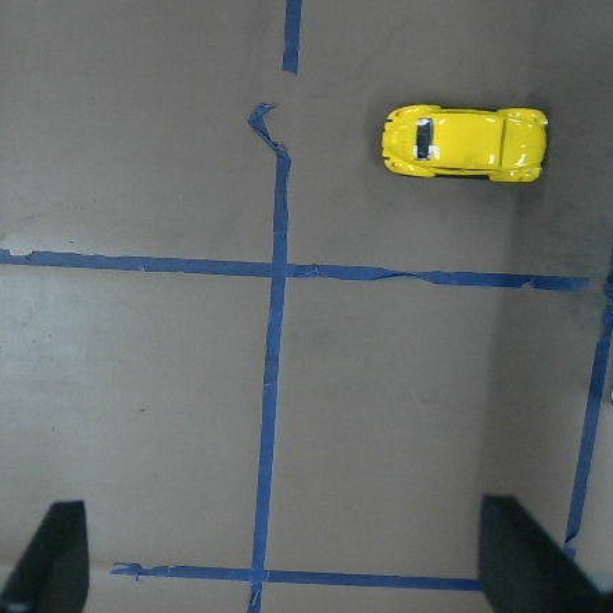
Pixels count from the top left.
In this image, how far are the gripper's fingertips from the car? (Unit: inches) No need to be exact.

13

